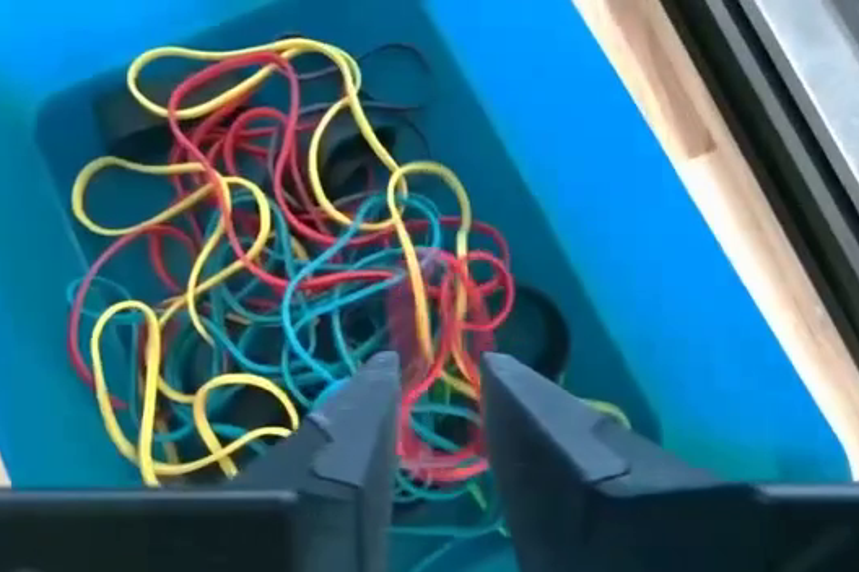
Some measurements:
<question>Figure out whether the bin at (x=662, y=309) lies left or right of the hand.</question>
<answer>Right</answer>
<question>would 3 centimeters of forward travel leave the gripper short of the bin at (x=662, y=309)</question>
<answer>Yes</answer>
